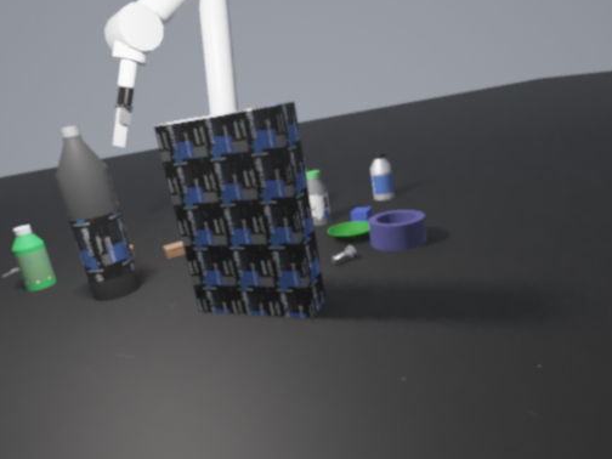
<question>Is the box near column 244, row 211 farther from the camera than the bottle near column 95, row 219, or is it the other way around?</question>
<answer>The bottle.</answer>
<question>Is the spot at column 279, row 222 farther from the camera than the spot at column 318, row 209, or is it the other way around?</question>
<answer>The spot at column 318, row 209.</answer>
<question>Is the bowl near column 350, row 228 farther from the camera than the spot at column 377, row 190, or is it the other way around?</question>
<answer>The spot at column 377, row 190.</answer>
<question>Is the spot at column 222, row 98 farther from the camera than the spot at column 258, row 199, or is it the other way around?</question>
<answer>The spot at column 222, row 98.</answer>
